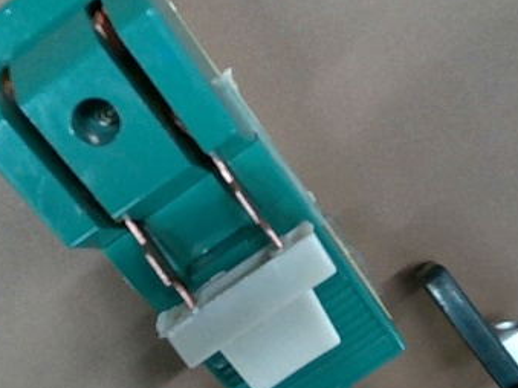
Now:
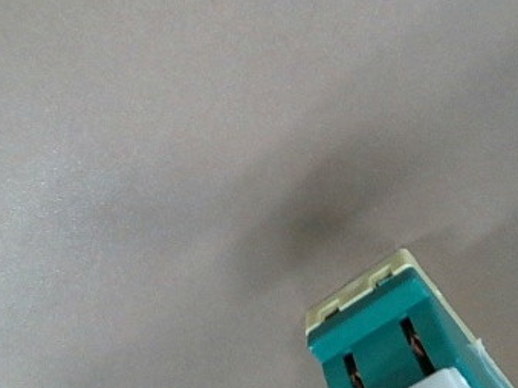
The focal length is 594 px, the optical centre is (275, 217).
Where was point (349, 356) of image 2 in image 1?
[5, 69]
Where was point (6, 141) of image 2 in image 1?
out of view
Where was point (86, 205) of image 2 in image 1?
out of view
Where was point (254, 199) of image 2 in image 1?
out of view
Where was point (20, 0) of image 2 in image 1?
out of view
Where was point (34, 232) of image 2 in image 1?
out of view
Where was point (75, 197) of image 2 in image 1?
out of view
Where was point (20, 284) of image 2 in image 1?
out of view
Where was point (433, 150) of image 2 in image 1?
out of view
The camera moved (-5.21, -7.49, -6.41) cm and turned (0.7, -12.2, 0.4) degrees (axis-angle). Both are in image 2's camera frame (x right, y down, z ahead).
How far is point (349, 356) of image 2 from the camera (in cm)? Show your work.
Same point in image 1: (5, 69)
Lens distortion: small
Without the rotation = (5, 69) rotated by (-0.7, 12.2, -0.4) degrees = (146, 88)
Disparity in y = 88 - 356 = -268 px
Pixels from centre = 88 - 217 = -129 px
Depth = (focal length * move down - pixels from centre * move ahead) / disparity = (594 * (-7.49) - (-129) * (-6.41)) / (-268) = (-4449.06 - 826.89) / (-268) = -5275.95 / (-268) = 19.7 cm
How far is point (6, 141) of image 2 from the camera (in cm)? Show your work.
Same point in image 1: out of view, so can't triangulate
Depth by eye ~ 20.9 cm
